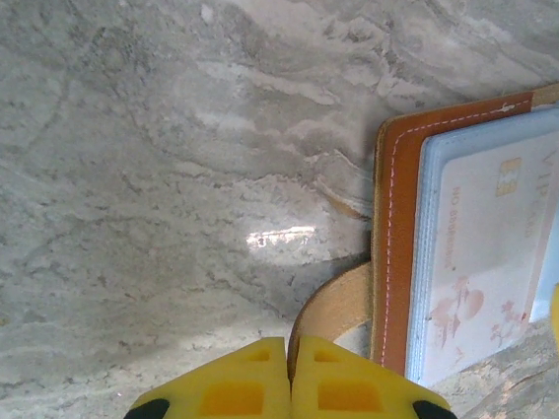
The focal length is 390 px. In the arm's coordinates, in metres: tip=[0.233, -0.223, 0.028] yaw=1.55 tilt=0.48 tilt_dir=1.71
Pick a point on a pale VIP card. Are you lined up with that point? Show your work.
Pale VIP card: at (500, 192)
Going straight down, the gripper lands at: (261, 321)
Error right in the image ≈ 0.075 m
Error up in the image ≈ 0.030 m
Image right, in the arm's axes = (cos(yaw), sin(yaw)) = (cos(1.55), sin(1.55)) = (0.021, 1.000)
Image up, in the arm's axes = (-sin(yaw), cos(yaw)) = (-1.000, 0.021)
Move = error right × image right + error up × image up = 0.075 × (0.021, 1.000) + 0.030 × (-1.000, 0.021) = (-0.028, 0.076) m
Target = tip + move = (0.233, -0.223) + (-0.028, 0.076) = (0.205, -0.147) m
Distance to move = √((-0.028)² + 0.076²) = 0.081 m
Lined up (within 0.02 m)? 0.081 ≥ 0.02, so no
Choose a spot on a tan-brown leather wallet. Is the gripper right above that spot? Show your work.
Tan-brown leather wallet: at (373, 291)
Going straight down, the gripper lands at: (261, 321)
Error right in the image ≈ 0.034 m
Error up in the image ≈ 0.004 m
Image right, in the arm's axes = (cos(yaw), sin(yaw)) = (cos(1.55), sin(1.55)) = (0.021, 1.000)
Image up, in the arm's axes = (-sin(yaw), cos(yaw)) = (-1.000, 0.021)
Move = error right × image right + error up × image up = 0.034 × (0.021, 1.000) + 0.004 × (-1.000, 0.021) = (-0.003, 0.034) m
Target = tip + move = (0.233, -0.223) + (-0.003, 0.034) = (0.230, -0.189) m
Distance to move = √((-0.003)² + 0.034²) = 0.034 m
Lined up (within 0.02 m)? 0.034 ≥ 0.02, so no
